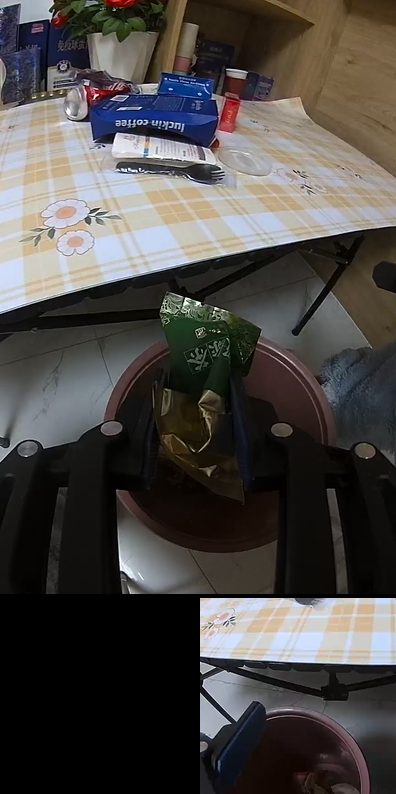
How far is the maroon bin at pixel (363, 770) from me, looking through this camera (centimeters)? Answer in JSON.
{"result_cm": 26.3}
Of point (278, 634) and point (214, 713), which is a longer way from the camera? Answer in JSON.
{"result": "point (214, 713)"}
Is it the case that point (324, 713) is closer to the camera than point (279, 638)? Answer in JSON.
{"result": false}
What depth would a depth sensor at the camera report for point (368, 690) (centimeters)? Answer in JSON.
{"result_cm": 71.6}
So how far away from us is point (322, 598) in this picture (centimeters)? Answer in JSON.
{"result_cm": 24.1}
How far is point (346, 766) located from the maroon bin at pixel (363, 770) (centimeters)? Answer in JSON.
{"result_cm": 17.1}
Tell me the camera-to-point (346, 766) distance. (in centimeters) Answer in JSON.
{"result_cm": 42.7}
